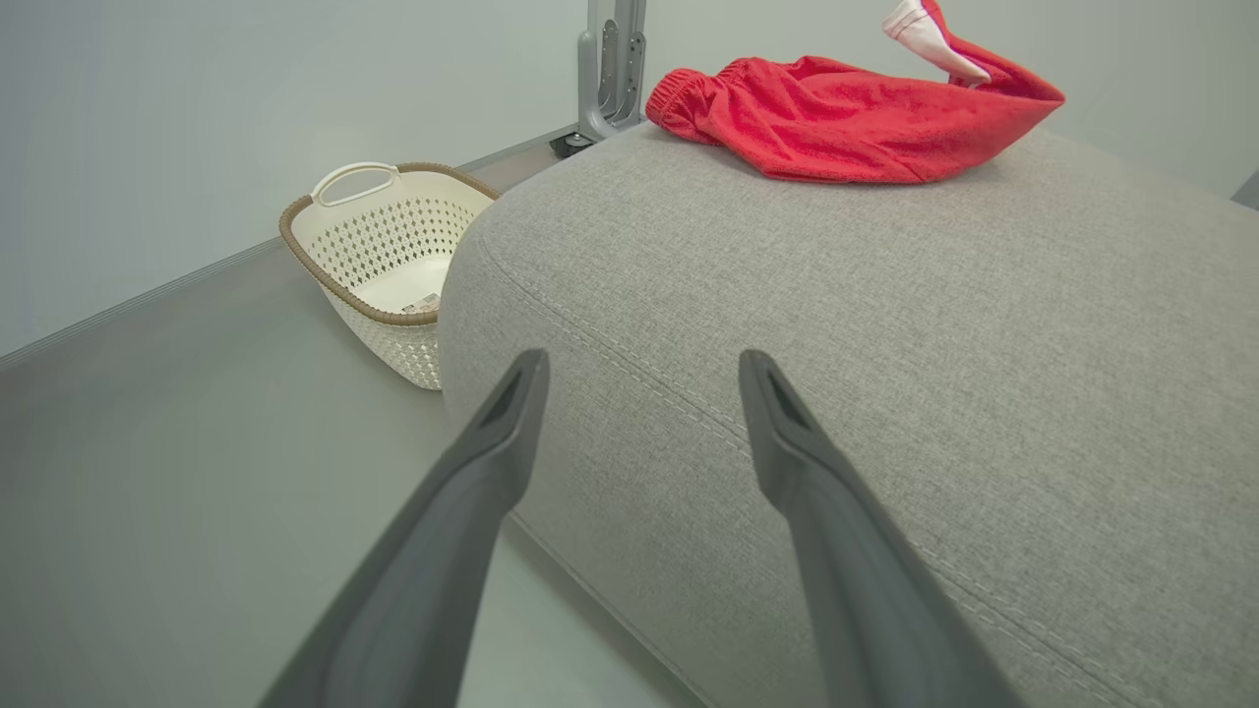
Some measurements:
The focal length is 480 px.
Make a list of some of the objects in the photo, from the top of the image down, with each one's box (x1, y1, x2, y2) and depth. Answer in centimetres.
1. red cloth garment: [646, 0, 1064, 183]; 31.9 cm
2. gray metal stand: [568, 0, 646, 151]; 95.1 cm
3. white plastic laundry basket: [280, 163, 498, 389]; 69.8 cm

